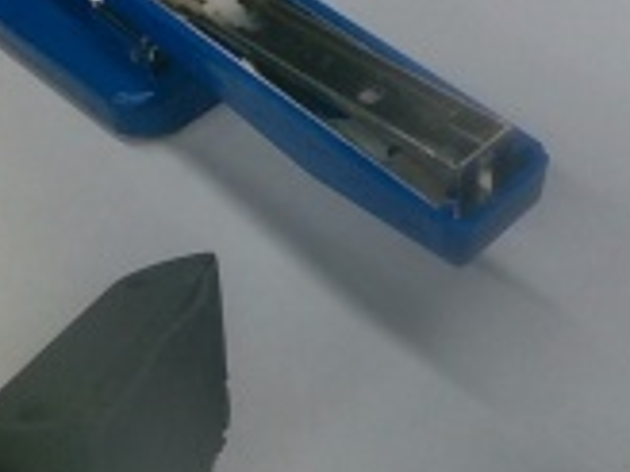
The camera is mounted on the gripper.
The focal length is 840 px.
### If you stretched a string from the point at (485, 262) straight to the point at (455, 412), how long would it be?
34 mm

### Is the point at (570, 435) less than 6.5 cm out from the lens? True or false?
False

